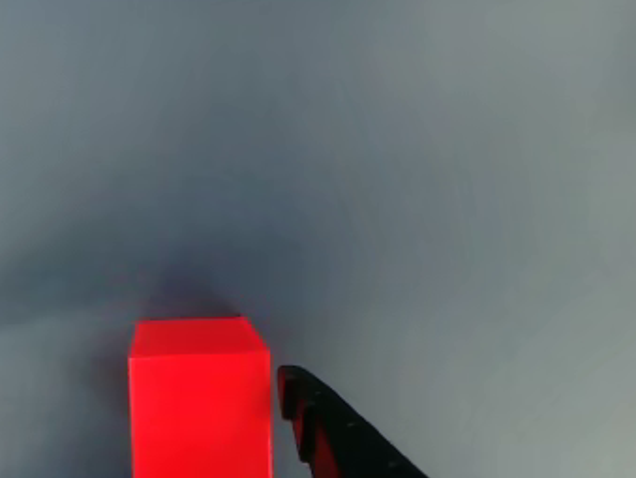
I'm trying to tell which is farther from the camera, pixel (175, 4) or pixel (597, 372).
Pixel (597, 372)
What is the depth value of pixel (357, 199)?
18.4 cm
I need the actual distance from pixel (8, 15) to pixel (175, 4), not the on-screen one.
6.1 cm
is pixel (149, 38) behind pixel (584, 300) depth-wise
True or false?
False
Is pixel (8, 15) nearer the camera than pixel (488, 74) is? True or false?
True
